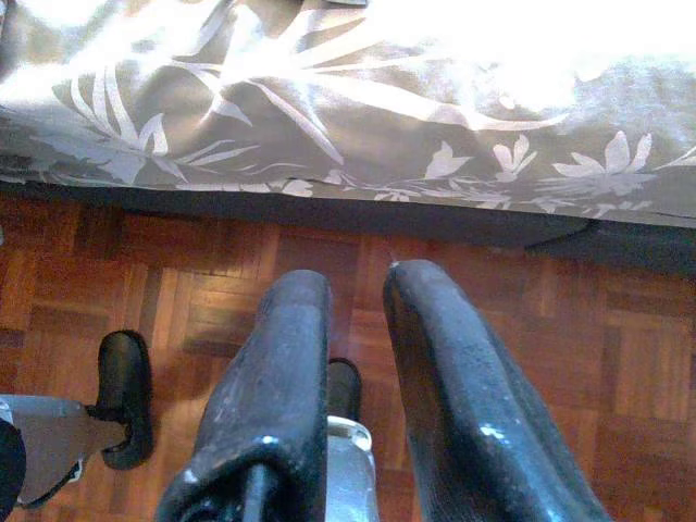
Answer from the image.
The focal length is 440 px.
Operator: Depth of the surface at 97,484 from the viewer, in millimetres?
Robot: Approximately 681 millimetres
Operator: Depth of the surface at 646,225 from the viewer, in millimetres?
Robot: Approximately 446 millimetres
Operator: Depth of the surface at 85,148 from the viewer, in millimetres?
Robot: Approximately 370 millimetres
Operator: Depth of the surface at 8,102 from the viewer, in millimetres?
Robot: Approximately 300 millimetres
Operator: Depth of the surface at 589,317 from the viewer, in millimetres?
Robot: Approximately 688 millimetres
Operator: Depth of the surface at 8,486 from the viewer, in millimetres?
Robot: Approximately 353 millimetres
